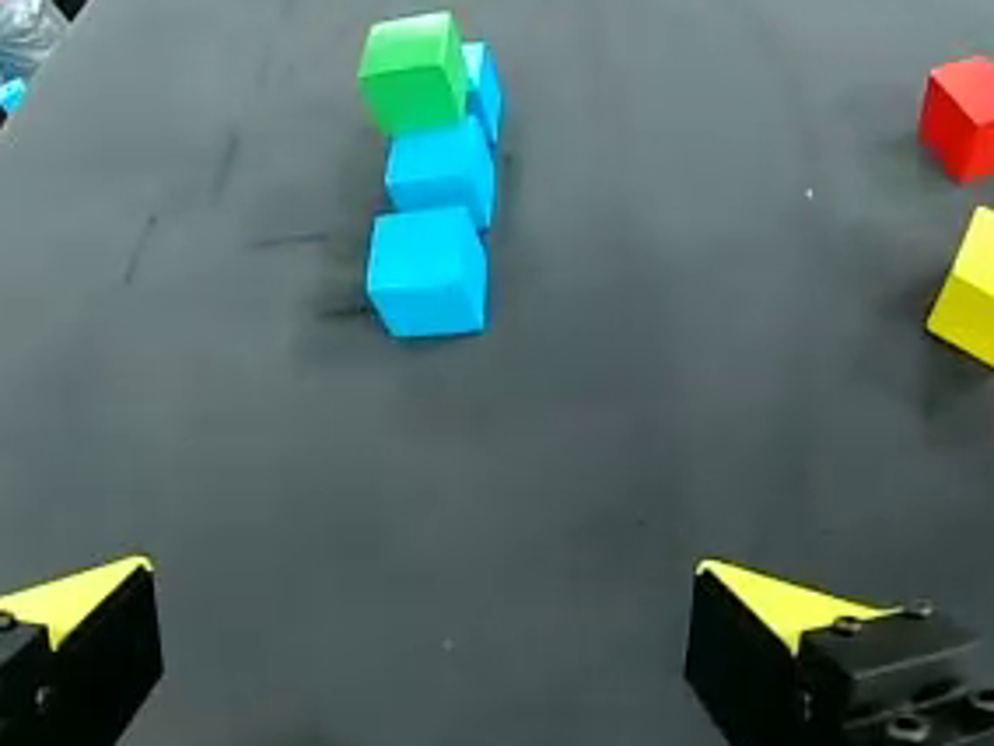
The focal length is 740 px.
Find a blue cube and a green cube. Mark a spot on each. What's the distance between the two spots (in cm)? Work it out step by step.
Blue cube: at (428, 253), depth: about 22.4 cm
Green cube: at (411, 57), depth: about 23.4 cm
Offset in the image plane: about 6.6 cm
Depth offset = 23.4 - 22.4 = 1.0 cm
Straight-line distance = sqrt(offset in the image plane^2 + depth offset^2) = sqrt(6.6^2 + 1.0^2) = 6.7 cm
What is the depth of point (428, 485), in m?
0.213
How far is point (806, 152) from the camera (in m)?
0.238
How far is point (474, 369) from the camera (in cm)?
23.0
